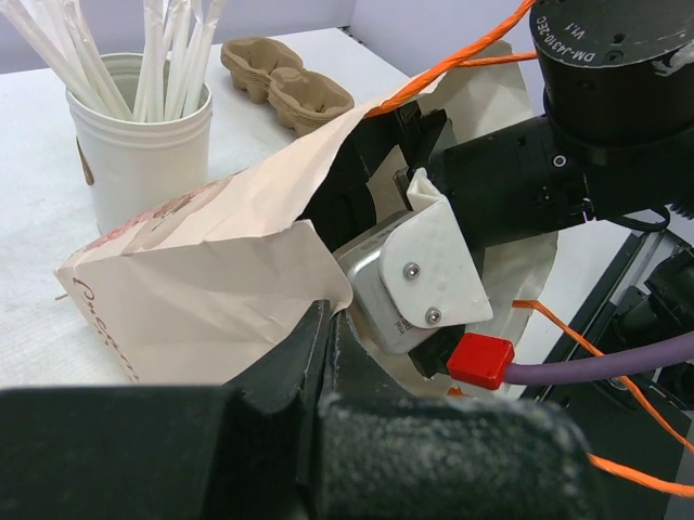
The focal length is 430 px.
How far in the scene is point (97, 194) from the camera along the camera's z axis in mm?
372

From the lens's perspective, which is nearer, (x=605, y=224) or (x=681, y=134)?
(x=681, y=134)

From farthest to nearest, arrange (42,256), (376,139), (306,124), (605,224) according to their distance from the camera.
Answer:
(605,224), (306,124), (42,256), (376,139)

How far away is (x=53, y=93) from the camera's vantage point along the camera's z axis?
21.07 inches

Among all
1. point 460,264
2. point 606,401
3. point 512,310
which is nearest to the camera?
point 460,264

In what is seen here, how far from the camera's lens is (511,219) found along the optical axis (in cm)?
20.4

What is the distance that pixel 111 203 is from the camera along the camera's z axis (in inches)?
14.56

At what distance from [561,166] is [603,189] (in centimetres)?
2.1

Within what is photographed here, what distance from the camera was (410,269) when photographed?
0.147m

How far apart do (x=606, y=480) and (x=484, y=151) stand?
0.360 metres

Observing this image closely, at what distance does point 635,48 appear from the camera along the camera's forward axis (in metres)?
0.121

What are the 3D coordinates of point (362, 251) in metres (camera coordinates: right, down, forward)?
(0.006, -0.005, 0.152)

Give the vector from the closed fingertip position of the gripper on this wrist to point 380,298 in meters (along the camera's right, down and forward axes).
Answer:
(0.017, -0.005, 0.001)

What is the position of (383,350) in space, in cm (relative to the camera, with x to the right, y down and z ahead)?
(1.4, 3.1, 15.7)

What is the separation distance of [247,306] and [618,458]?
1.376 feet

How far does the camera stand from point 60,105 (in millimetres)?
523

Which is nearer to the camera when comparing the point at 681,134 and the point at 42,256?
the point at 681,134

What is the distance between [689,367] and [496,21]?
0.603 m

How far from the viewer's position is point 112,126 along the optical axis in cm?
30.7

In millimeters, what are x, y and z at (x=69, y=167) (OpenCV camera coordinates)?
(-303, -107, 465)

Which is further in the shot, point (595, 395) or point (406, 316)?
point (595, 395)

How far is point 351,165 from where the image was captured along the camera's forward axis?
196 millimetres

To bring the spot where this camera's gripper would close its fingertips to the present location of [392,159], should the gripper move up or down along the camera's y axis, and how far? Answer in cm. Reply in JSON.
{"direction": "up", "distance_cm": 7.1}

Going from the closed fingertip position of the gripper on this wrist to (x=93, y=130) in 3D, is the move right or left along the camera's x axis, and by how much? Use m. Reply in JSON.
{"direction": "left", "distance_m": 0.183}

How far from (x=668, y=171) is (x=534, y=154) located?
2.05 inches

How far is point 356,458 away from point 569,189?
0.193 meters

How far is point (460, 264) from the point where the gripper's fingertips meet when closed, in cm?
5.1
